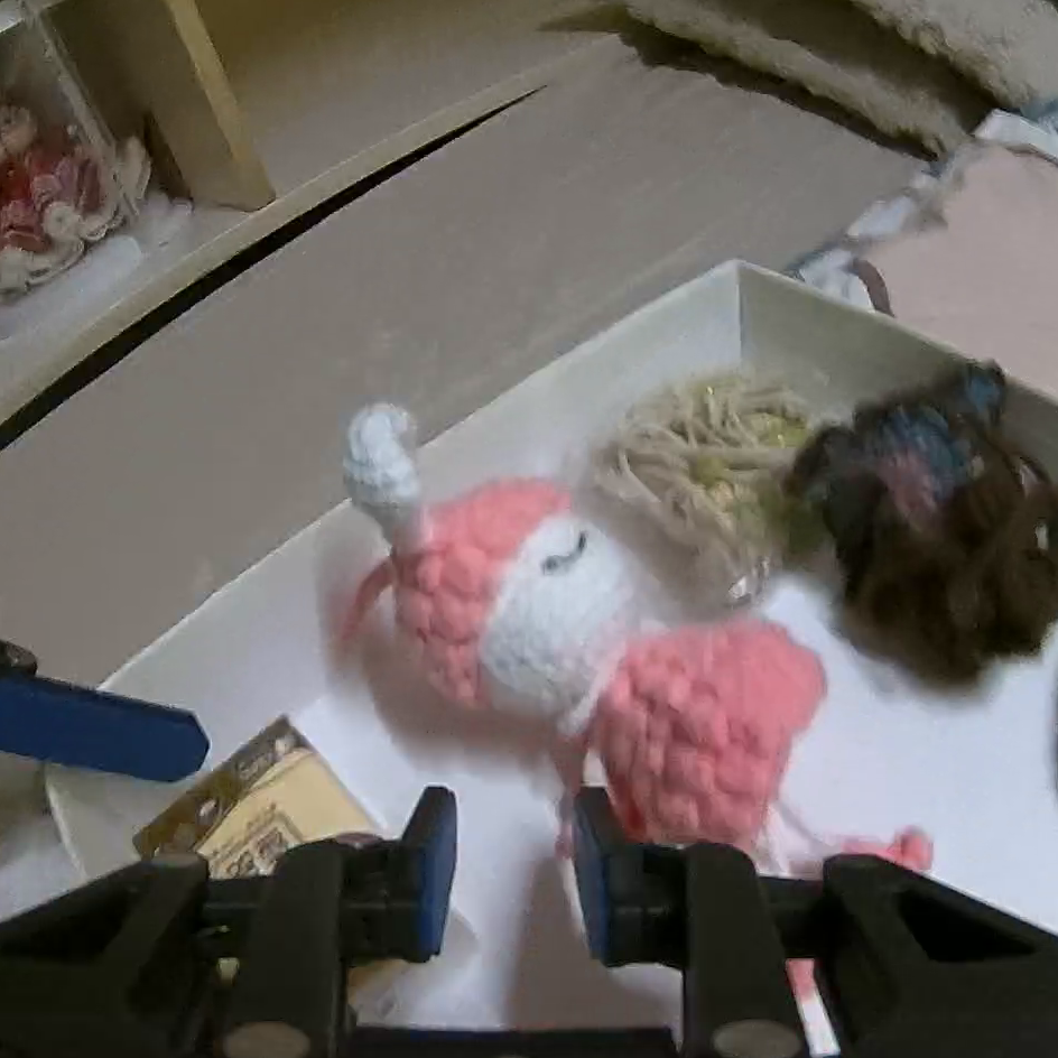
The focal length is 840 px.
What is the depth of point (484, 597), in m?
0.17
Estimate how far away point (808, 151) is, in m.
0.46
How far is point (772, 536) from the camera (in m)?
0.22
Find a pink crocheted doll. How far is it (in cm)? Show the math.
Pixel: (514, 602)
Opposite edges: (372, 518), (782, 779)
Size in the image = √((782 − 372)² + (779 − 518)²) = 486 px
True size ≈ 9.7 cm
Distance = focal length × true size ÷ size in the image = 840 × 9.7 ÷ 486 = 16.8 cm
